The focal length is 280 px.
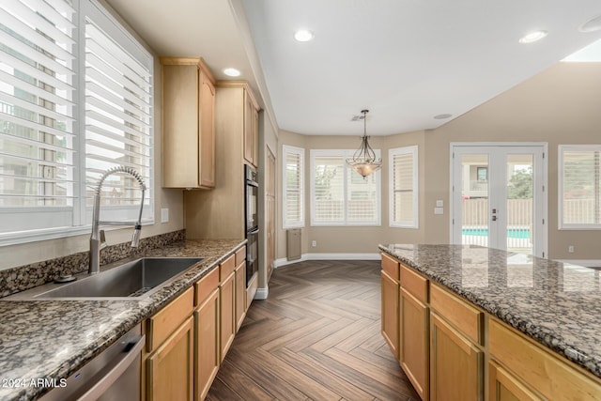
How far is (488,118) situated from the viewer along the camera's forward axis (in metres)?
5.06

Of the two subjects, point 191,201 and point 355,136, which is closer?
point 191,201

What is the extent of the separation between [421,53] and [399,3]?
0.78 meters

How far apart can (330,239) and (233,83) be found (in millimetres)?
3824

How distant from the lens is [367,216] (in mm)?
5711

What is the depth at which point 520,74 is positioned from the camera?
2.98m

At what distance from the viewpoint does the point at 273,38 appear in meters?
2.32

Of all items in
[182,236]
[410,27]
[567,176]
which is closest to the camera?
[410,27]

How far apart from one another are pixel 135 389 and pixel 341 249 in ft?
16.5

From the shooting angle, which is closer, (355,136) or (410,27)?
(410,27)

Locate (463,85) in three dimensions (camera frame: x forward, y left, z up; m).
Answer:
(3.25, -1.92, 1.35)

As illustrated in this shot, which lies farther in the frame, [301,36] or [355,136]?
[355,136]

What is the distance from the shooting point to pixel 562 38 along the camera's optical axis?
2357 mm

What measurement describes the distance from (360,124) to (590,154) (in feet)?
14.1

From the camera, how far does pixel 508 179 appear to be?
5008 mm

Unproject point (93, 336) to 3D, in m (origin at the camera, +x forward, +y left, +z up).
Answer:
(0.73, 0.55, -0.36)

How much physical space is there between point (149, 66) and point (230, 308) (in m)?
1.94

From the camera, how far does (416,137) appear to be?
5223mm

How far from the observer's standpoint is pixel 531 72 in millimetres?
2945

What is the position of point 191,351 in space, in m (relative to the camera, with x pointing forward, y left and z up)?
(1.37, 0.54, -0.75)

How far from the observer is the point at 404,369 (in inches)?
71.3

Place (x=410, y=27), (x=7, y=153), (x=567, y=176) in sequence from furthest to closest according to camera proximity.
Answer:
1. (x=567, y=176)
2. (x=410, y=27)
3. (x=7, y=153)

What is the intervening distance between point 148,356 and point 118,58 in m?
1.75
